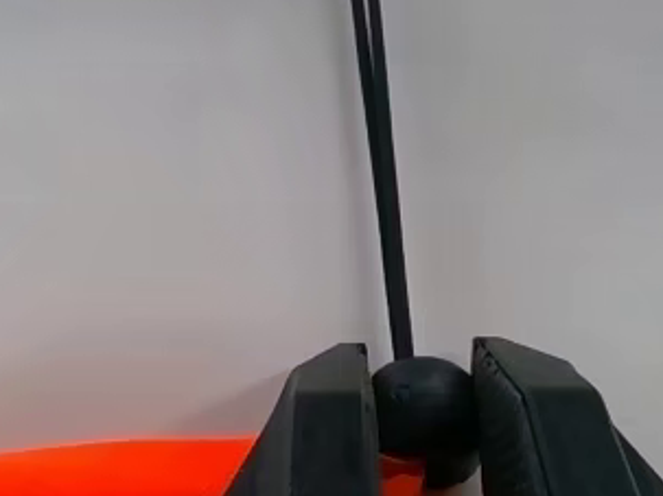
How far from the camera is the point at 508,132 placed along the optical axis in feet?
0.408

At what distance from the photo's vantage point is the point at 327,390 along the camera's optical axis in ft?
0.263

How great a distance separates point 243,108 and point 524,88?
42 mm

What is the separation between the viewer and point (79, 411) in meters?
0.108

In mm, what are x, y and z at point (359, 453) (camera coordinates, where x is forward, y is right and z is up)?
(71, 2, -17)

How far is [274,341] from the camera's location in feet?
0.369

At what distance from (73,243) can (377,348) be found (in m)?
0.048

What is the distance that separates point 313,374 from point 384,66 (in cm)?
6.2

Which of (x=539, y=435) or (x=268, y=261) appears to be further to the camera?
(x=268, y=261)

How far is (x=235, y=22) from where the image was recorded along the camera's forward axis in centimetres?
14.1

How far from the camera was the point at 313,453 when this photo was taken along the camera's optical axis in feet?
0.234

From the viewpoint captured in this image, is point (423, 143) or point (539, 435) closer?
point (539, 435)

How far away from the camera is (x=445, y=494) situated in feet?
0.343

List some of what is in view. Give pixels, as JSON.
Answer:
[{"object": "small black cord stopper", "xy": [423, 414]}]

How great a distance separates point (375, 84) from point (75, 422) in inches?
2.56

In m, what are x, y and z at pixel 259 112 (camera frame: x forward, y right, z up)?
(0.132, -0.011, 0.020)

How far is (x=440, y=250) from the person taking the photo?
11.7cm
